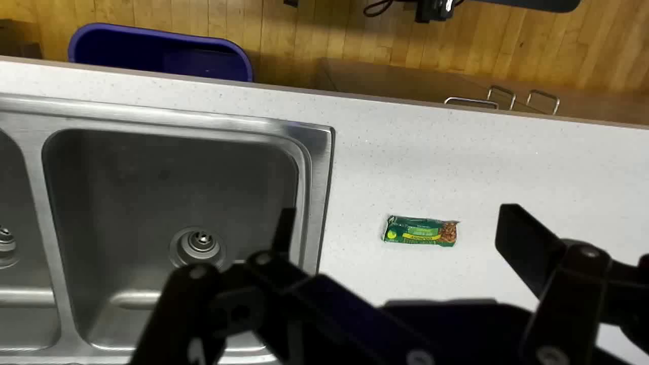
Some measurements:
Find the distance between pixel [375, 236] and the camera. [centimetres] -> About 62.3 centimetres
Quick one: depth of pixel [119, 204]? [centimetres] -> About 68.6 centimetres
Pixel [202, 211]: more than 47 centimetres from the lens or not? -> Yes
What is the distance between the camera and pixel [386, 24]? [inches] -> About 51.7 inches
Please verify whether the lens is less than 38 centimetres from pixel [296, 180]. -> No
